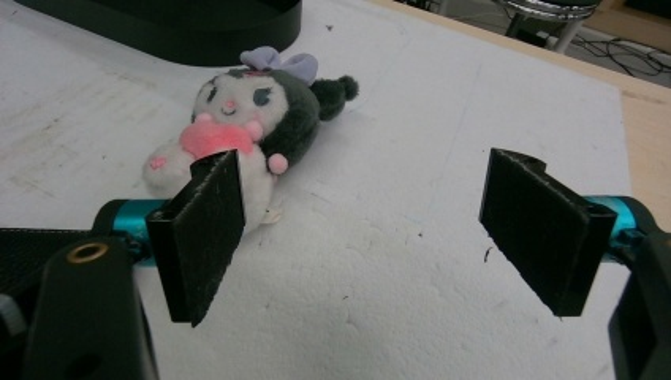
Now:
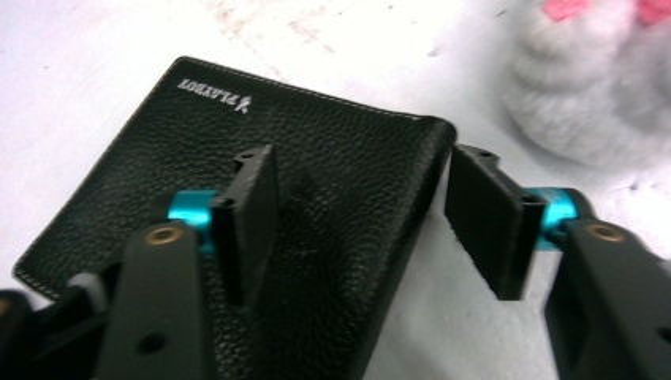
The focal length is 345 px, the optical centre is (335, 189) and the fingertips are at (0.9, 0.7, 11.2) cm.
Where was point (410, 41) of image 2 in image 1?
[118, 179]
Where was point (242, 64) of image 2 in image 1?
out of view
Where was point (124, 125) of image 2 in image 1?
out of view
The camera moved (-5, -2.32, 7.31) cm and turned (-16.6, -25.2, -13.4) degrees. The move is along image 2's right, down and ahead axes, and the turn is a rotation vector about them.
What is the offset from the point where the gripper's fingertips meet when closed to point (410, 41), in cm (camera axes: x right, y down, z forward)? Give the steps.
In image 1: (118, 179)
Lens distortion: small
With the camera's turn undone = (118, 179) rotated by (16.6, 25.2, 13.4) degrees = (304, 54)
Disparity in x = 304 - 410 = -106 px
Pixels from centre = 304 - 335 = -31 px
Depth = (focal length * move right - pixels from centre * move ahead) / disparity = (345 * (-5) - (-31) * 7.31) / (-106) = (-1725 - (-226.61)) / (-106) = -1498.39 / (-106) = 14.1 cm
Right of the camera = (x - centre x) * depth / focal length = (410 - 335) * 14.1 / 345 = 3.1 cm
Down from the camera = (y - centre y) * depth / focal length = (41 - 189) * 14.1 / 345 = -6.0 cm
From the fingertips = (right, down, depth) - fingertips = (3.1, -6.0, 14.1) - (0.9, 0.7, 11.2) = (2.2, -6.7, 2.9) cm
Between the fingers? no
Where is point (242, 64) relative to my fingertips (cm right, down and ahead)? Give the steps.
In image 1: out of view, so can't triangulate
Estimated depth ~ 14.7 cm
Right of the camera = (x - centre x) * depth / focal length = (242 - 335) * 14.7 / 345 = -4.0 cm
Down from the camera = (y - centre y) * depth / focal length = (64 - 189) * 14.7 / 345 = -5.3 cm
From the fingertips = (right, down, depth) - fingertips = (-4.0, -5.3, 14.7) - (0.9, 0.7, 11.2) = (-4.9, -6.0, 3.5) cm
Between the fingers? no
